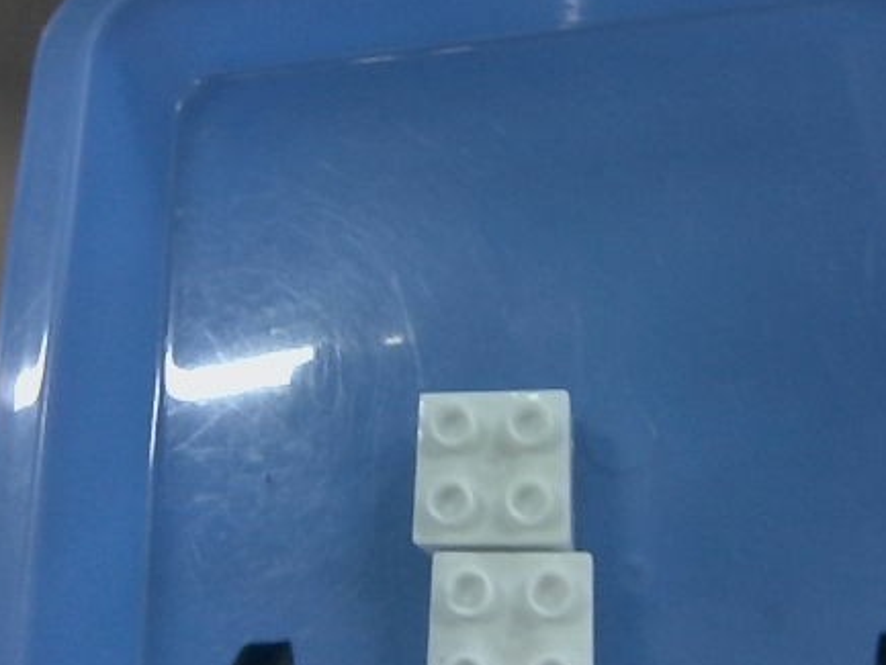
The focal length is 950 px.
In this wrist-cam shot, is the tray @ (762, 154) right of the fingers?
yep
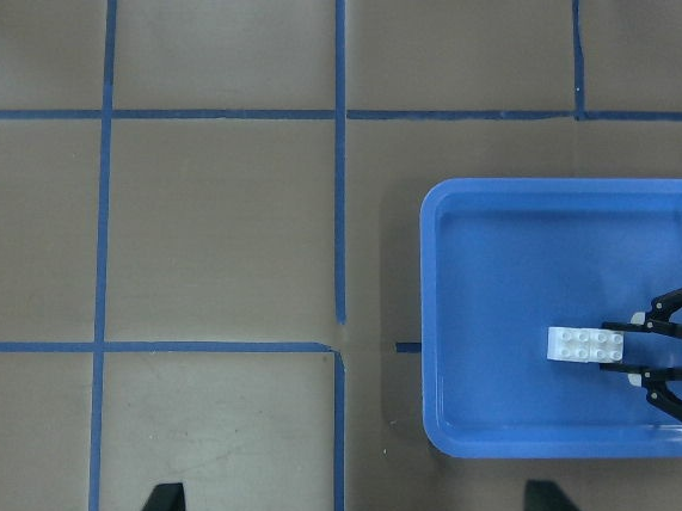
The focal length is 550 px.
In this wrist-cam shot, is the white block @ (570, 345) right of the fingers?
yep
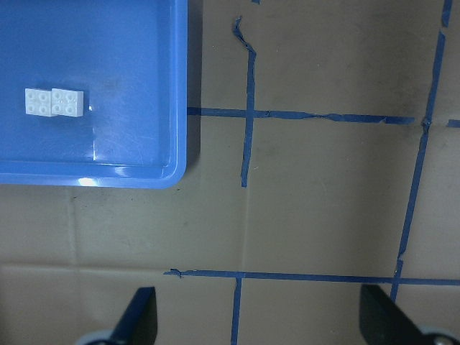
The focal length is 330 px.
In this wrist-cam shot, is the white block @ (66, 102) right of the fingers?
nope
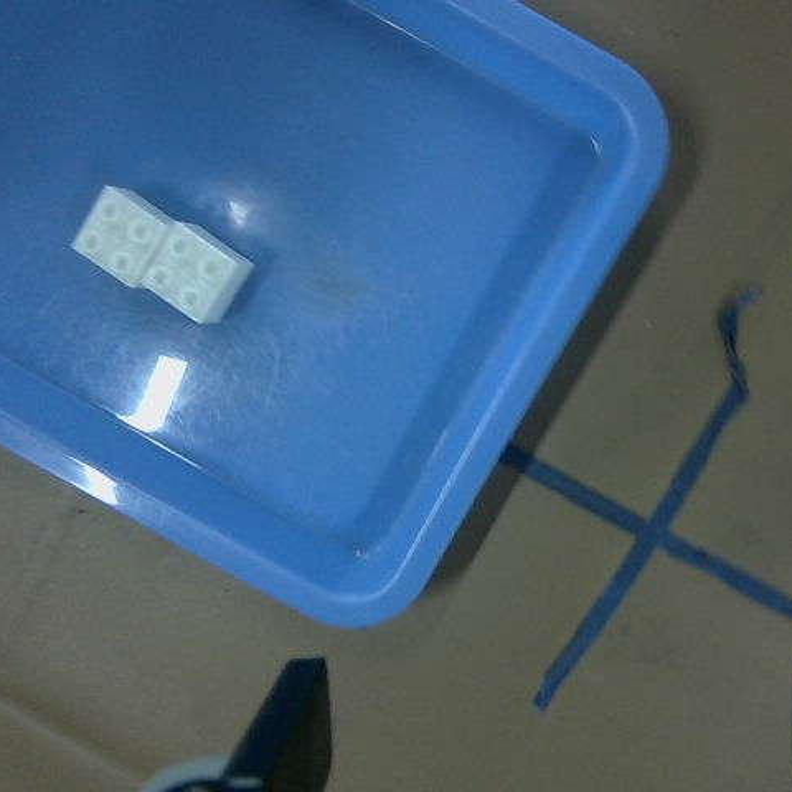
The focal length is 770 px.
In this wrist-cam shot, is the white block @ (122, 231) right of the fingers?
nope
